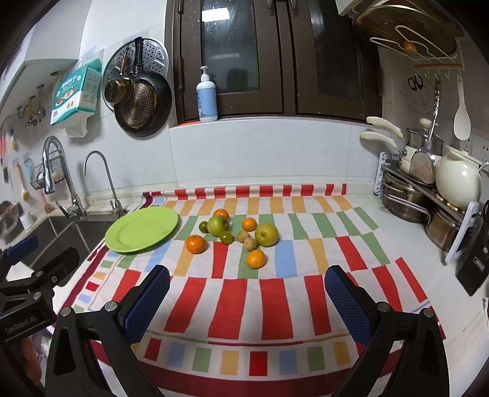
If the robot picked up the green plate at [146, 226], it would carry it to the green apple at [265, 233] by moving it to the right in the frame.
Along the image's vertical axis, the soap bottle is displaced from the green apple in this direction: up.
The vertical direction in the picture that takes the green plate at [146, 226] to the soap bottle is up.
